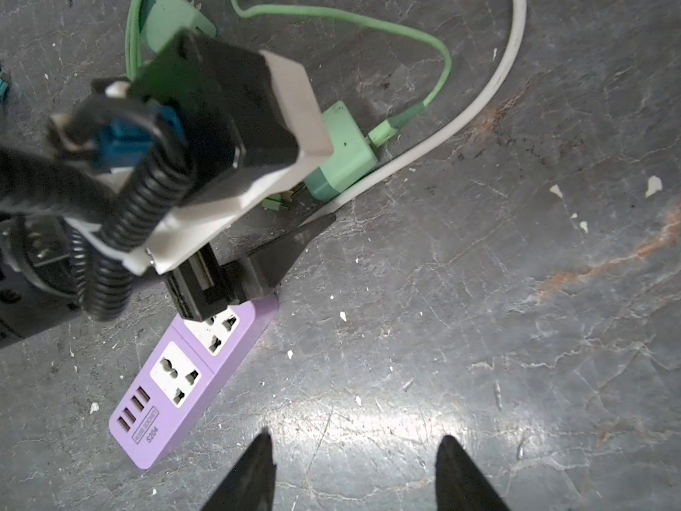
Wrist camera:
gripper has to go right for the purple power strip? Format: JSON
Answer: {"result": false}
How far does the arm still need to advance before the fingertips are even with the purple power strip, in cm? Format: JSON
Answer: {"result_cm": 11.8}
